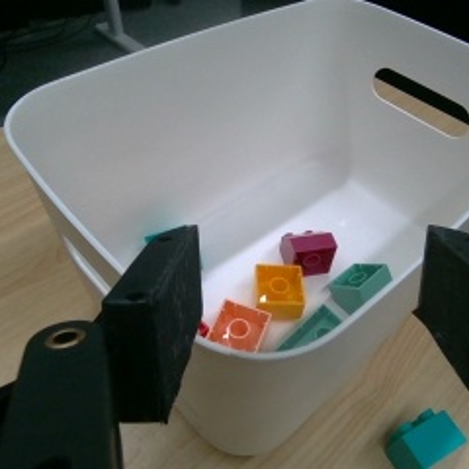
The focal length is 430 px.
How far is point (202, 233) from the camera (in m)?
0.33
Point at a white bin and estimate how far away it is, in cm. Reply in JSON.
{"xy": [227, 131], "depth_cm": 31.3}
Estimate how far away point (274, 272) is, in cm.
29.1
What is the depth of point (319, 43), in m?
0.32
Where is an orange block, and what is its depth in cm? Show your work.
Location: (243, 321)
Opposite edges: (218, 318), (264, 335)
Size in pixels = √((264 − 218)² + (335 − 318)²) = 49 px
Physical size ≈ 3.1 cm
Distance from the camera = focal length × physical size / size in pixels = 430 × 3.1 / 49 = 27.2 cm
